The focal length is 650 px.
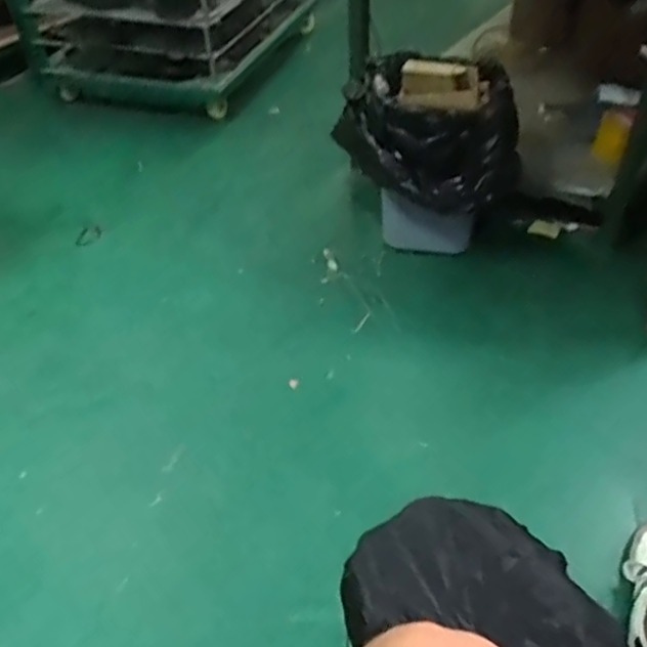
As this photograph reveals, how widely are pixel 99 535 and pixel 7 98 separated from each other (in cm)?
171.0

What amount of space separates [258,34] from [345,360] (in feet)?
4.660

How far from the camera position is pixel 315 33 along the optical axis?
8.376 ft

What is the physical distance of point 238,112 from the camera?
229.4cm

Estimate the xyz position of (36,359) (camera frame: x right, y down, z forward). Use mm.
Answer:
(-599, 76, 1356)

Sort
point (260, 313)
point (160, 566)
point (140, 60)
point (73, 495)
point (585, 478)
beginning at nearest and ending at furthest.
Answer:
point (160, 566)
point (73, 495)
point (585, 478)
point (260, 313)
point (140, 60)

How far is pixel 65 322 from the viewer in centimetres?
142.9

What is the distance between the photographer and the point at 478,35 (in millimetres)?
2266

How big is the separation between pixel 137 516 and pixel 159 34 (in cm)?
156.9

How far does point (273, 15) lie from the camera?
2.309 metres

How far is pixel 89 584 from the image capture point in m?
1.003

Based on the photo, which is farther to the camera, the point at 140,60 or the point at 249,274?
the point at 140,60

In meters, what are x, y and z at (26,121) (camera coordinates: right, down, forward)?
(-1.026, -0.698, 2.243)

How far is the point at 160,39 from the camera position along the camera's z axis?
6.735 feet

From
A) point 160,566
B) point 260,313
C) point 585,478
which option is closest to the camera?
point 160,566

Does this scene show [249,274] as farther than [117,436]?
Yes

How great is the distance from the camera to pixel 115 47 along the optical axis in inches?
83.56

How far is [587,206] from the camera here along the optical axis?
1.538 meters

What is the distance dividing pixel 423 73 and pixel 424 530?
0.967 m

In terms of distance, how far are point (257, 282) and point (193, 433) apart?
0.421 m

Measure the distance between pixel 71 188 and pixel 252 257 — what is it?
112.9 centimetres

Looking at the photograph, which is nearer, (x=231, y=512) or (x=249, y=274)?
(x=231, y=512)

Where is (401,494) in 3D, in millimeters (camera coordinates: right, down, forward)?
(135, 295, 1120)
